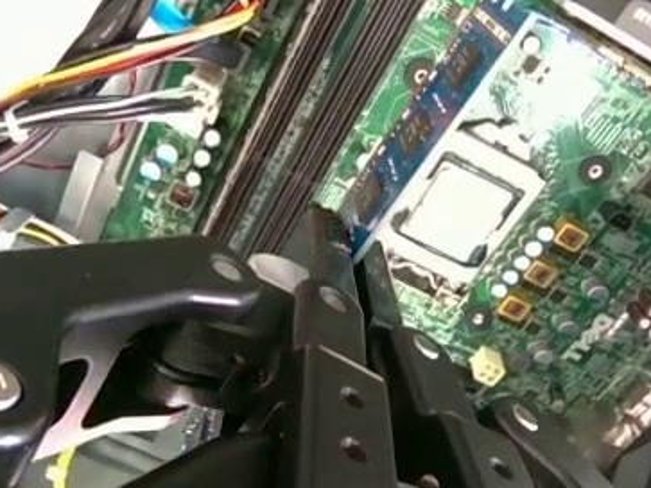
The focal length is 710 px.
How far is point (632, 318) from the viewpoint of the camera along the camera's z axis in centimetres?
29.6

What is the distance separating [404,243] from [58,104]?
13.8 cm

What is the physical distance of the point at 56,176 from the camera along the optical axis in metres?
0.291

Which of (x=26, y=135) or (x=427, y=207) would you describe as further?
(x=427, y=207)

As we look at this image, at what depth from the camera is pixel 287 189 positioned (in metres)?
0.273

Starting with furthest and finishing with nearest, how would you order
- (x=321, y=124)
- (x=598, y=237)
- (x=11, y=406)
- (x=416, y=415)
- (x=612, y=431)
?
(x=612, y=431) > (x=598, y=237) > (x=321, y=124) > (x=416, y=415) > (x=11, y=406)

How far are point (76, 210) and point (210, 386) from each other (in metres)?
0.198

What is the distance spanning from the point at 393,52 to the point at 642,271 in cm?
13.6

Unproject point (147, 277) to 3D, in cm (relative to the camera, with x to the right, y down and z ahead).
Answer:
(-2.6, 0.5, 10.4)

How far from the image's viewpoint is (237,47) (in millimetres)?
230

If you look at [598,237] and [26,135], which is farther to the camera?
[598,237]

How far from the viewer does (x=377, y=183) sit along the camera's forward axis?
0.175m

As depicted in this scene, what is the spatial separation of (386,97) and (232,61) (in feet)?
0.203

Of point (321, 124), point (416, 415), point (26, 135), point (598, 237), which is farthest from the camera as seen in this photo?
point (598, 237)

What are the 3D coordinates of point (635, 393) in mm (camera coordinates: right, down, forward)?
(138, 67, 319)

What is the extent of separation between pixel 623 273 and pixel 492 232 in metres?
0.060

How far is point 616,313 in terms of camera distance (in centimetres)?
30.2

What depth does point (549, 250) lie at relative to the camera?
11.34 inches

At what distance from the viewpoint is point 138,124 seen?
0.277 meters

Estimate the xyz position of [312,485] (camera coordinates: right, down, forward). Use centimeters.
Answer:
(-0.1, 2.6, 7.5)

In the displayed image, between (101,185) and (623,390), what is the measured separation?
243 millimetres

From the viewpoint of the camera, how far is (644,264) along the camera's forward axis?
11.50 inches

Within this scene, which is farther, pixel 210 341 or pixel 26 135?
pixel 26 135
